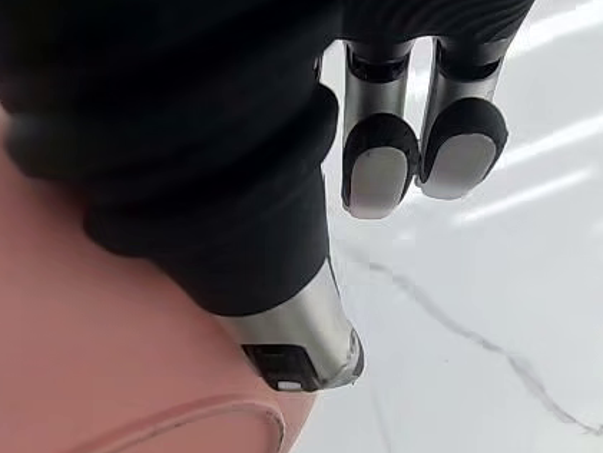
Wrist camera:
Query: Tell me: the surface at [231, 379] or the surface at [403, 284], which is nearer the camera?
Result: the surface at [231, 379]
Query: Measure the straight-line distance from the surface at [231, 379] to the surface at [403, 284]. In cm, please. No need to be exact. Don't use digits.
Result: thirty-eight centimetres
Query: Measure the straight-line distance from the surface at [198, 6] to the surface at [582, 85]. In cm, please. No need to be exact. Don't use digits.
Result: fifty-one centimetres
Query: how far away is the surface at [486, 68] from the camera in this shot
In cm, please. No need to be exact. Don't use digits.
Result: eleven centimetres
